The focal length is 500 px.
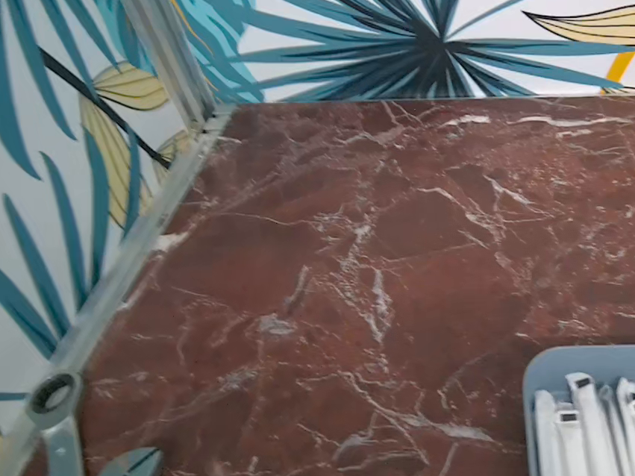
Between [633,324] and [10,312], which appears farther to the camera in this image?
[10,312]

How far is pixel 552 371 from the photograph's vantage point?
11.84 inches

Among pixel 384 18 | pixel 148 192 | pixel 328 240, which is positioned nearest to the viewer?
pixel 328 240

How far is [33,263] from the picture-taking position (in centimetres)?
50.6

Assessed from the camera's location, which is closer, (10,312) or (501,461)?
(501,461)

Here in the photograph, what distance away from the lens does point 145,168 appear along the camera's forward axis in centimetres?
63.1

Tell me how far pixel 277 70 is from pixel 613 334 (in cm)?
47.0

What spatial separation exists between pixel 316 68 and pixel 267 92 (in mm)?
76

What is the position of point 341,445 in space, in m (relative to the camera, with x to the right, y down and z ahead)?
(0.019, 0.126, 0.341)

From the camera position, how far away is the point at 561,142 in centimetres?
46.6

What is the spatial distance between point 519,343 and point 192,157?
16.12 inches

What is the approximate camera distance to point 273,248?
47.4cm

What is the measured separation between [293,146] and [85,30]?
21.3 centimetres

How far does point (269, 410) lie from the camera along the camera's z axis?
0.373 m

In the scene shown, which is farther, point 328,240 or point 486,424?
point 328,240

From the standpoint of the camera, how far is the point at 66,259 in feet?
1.771

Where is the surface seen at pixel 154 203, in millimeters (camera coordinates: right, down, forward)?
(-166, -37, 609)

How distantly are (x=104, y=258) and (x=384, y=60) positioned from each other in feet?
1.158

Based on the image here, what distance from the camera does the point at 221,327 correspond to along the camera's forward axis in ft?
1.418

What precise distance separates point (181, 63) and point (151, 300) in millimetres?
285

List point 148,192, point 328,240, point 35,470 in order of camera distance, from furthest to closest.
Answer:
point 148,192
point 328,240
point 35,470

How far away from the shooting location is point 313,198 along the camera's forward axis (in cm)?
50.3

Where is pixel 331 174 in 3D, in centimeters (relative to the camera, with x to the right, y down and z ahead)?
(1.8, -6.1, 52.1)
